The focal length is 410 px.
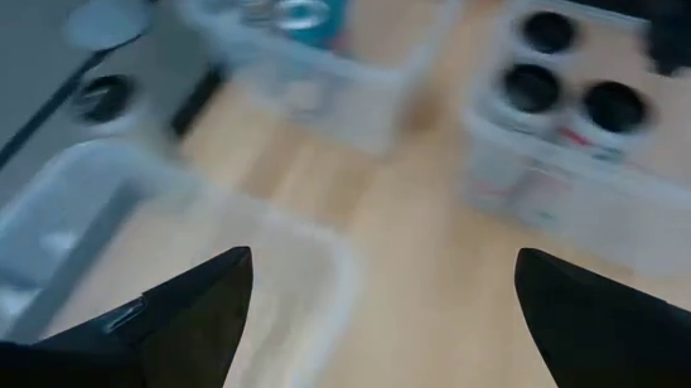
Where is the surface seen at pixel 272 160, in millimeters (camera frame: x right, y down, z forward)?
(-87, -40, 485)

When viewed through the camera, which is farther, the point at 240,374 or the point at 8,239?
the point at 240,374

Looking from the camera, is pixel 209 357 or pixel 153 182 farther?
pixel 153 182

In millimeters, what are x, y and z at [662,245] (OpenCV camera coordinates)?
(272, 44, 353)

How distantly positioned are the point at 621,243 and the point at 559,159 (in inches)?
5.28

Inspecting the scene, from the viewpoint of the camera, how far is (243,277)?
9.8 cm

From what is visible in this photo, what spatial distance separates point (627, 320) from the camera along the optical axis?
0.07 m

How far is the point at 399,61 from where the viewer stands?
0.56 meters

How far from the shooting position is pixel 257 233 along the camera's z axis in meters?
0.44

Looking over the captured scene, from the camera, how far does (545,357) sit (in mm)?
93

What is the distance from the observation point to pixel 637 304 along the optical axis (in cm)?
7.2

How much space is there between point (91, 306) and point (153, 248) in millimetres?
80

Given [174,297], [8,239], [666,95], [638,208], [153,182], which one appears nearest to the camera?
[174,297]

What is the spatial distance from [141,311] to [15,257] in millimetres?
297

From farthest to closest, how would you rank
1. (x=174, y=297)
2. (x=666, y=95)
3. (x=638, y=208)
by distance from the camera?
1. (x=666, y=95)
2. (x=638, y=208)
3. (x=174, y=297)

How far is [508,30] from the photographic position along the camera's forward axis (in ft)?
1.22

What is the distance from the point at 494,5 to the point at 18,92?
1619 millimetres

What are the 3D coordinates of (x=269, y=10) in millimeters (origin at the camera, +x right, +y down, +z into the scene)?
(-80, -191, 423)

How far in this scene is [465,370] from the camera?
1.210 ft

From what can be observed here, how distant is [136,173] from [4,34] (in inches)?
71.21

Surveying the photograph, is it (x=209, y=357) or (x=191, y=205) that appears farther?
(x=191, y=205)

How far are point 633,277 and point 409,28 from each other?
1.390 feet

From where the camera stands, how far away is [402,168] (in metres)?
0.48
